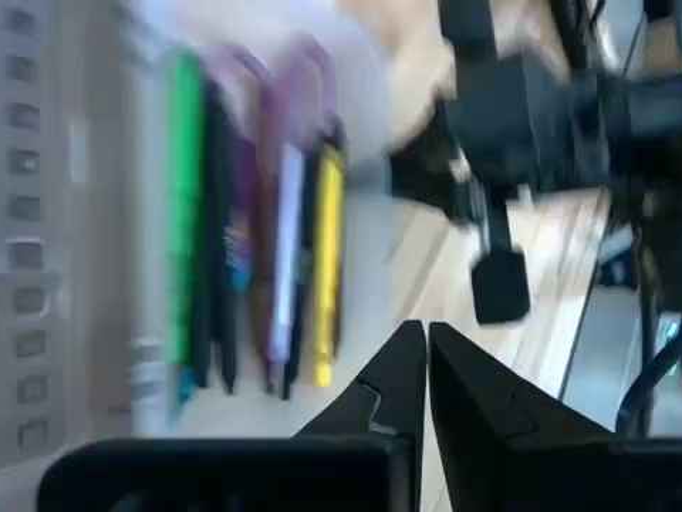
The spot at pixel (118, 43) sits 8.2 inches from the camera.
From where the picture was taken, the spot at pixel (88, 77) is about 7.9 inches away.
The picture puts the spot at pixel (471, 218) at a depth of 10.1 inches.
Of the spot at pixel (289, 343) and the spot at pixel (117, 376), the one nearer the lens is the spot at pixel (117, 376).
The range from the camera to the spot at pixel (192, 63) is 8.9 inches.
